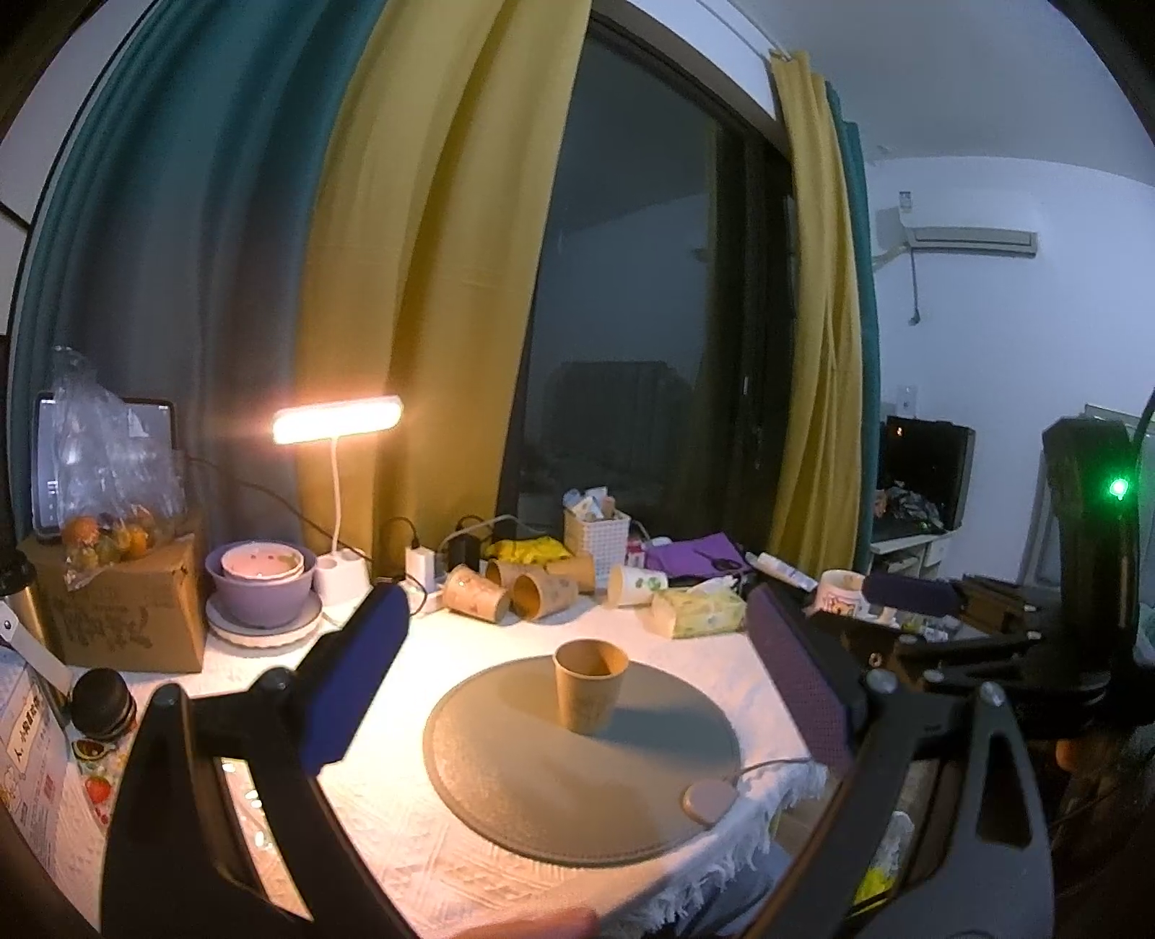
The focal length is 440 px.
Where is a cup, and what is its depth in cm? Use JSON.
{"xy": [583, 663], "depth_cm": 42.4}
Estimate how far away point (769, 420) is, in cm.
127.2
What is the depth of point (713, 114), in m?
1.132
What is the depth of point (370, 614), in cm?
9.2
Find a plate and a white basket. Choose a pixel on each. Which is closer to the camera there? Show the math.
Plate: at (302, 627), depth ≈ 45.3 cm
White basket: at (603, 539), depth ≈ 78.8 cm
Comparison: 45.3 < 78.8
Closer to the camera: plate
